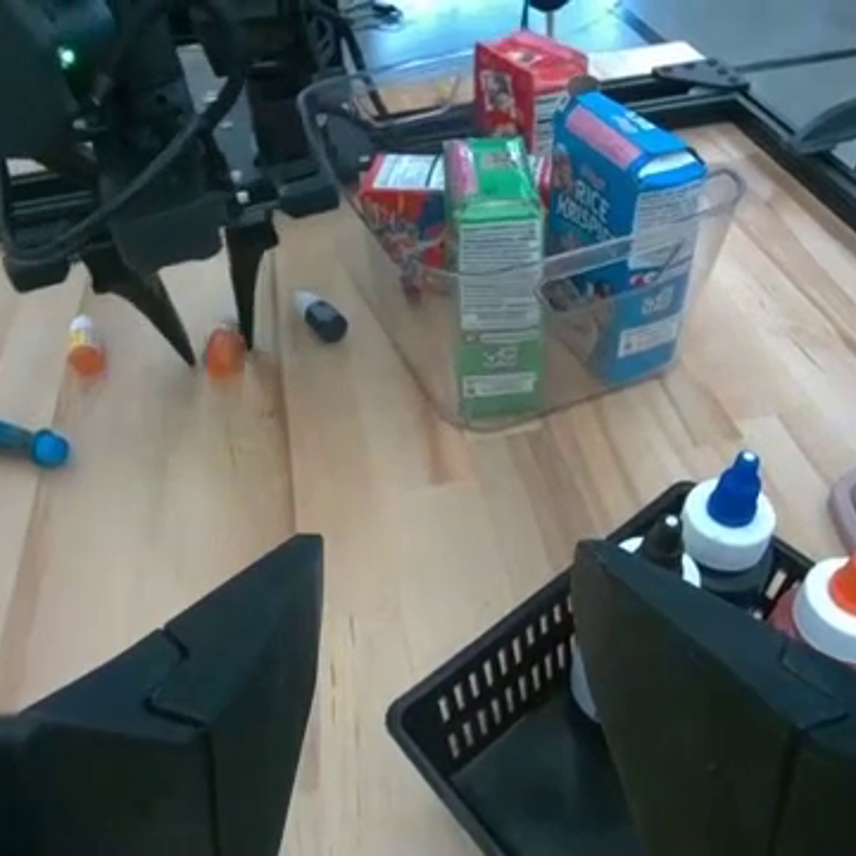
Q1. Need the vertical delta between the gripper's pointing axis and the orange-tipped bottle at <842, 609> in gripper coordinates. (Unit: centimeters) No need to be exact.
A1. Down by 7 centimetres

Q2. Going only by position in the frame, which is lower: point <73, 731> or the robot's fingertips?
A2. Point <73, 731>

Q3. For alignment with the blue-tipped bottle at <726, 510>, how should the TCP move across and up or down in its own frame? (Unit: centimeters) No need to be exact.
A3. Right by 9 centimetres, down by 5 centimetres

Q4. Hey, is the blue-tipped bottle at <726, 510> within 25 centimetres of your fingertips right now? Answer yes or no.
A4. Yes

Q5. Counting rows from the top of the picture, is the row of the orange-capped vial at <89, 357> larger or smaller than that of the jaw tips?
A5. Smaller

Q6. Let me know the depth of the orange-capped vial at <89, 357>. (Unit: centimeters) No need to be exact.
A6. Around 48 centimetres

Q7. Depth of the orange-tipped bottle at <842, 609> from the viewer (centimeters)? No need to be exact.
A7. Around 21 centimetres

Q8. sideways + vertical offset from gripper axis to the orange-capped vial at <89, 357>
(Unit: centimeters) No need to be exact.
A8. Left by 20 centimetres, down by 7 centimetres

